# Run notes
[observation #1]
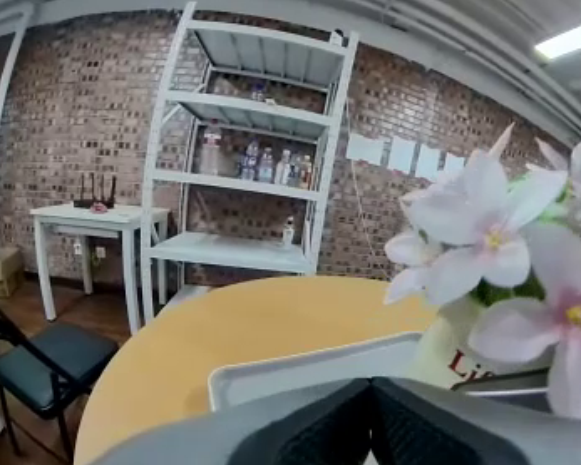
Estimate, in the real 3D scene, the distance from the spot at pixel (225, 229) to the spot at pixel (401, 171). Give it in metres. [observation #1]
about 1.51 meters

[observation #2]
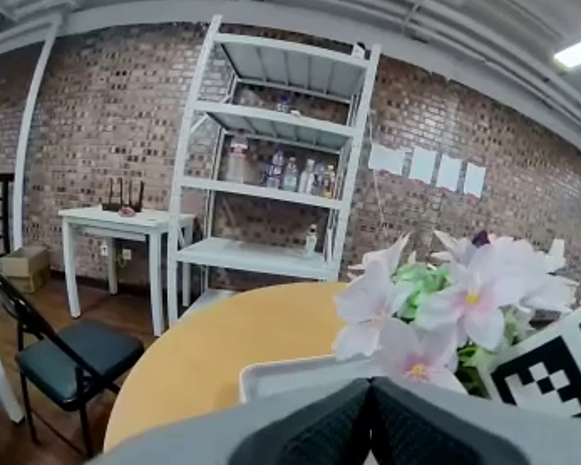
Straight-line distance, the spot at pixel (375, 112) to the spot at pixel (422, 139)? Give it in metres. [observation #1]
about 0.48 meters

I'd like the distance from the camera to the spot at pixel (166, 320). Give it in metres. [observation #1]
about 0.47 meters

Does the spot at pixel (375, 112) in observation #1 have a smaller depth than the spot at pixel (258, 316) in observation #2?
no

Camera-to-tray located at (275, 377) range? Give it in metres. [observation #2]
about 0.32 meters

